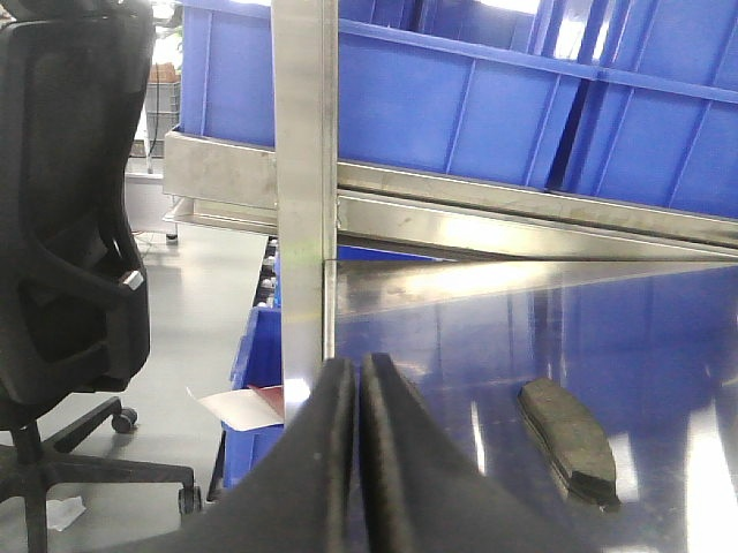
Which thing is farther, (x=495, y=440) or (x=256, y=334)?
(x=256, y=334)

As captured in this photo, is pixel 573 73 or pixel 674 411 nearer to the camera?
pixel 674 411

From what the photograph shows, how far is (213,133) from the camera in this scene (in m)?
0.667

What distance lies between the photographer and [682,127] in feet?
2.232

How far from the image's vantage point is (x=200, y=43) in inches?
24.86

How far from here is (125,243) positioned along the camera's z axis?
113.0cm

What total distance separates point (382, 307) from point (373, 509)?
0.461 m

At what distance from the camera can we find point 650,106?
26.32 inches

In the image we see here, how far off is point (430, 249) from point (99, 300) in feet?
2.080

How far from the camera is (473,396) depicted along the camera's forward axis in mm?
407

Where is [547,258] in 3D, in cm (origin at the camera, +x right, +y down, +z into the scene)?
(21.9, 0.6, 65.8)

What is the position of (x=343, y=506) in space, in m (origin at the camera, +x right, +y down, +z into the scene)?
(-0.002, 0.030, 0.069)

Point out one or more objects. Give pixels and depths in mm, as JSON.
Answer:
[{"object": "black office chair", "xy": [68, 229], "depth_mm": 976}]

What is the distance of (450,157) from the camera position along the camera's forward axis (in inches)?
26.74

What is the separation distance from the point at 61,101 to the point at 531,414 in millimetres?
795

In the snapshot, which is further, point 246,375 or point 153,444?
point 153,444

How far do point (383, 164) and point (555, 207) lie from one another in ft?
0.681

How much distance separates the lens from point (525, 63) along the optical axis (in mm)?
617
